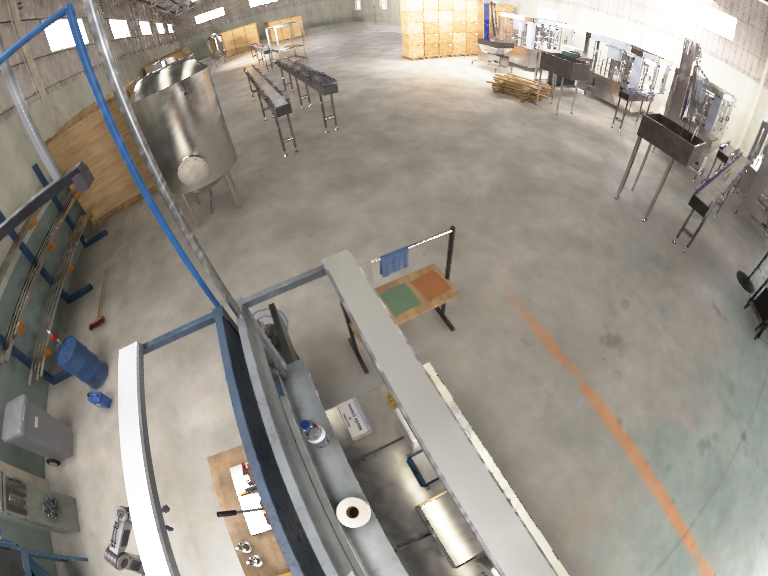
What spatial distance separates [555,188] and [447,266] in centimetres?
317.9

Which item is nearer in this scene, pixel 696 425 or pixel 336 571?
pixel 336 571

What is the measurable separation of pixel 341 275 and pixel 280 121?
763.0 cm

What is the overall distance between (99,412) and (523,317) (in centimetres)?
483.5

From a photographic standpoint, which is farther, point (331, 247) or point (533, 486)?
point (331, 247)

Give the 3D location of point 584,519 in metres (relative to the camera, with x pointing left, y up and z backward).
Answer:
(-1.594, -1.840, -1.774)

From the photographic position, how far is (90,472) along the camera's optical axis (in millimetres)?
2071

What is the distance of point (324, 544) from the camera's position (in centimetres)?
49.1

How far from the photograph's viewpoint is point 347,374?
2.813 metres

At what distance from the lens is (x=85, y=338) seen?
320.1cm

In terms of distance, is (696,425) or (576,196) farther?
(576,196)

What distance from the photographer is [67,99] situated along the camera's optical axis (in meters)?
4.224

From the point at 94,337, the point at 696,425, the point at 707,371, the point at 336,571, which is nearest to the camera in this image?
the point at 336,571

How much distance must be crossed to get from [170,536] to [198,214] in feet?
15.008

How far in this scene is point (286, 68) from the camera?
280.80 inches

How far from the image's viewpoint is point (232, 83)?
11389 millimetres

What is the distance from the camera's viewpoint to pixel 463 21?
32.495 feet

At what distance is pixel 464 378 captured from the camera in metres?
2.706

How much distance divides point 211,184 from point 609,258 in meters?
5.473

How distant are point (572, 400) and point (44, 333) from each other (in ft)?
20.128

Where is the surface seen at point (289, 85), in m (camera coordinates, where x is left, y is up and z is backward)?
(3.230, 6.922, -9.319)

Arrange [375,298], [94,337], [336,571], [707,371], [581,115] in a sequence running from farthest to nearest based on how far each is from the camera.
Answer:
[581,115] → [94,337] → [707,371] → [375,298] → [336,571]

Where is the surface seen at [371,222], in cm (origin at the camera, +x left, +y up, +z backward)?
(16.0, 83.8, -410.5)
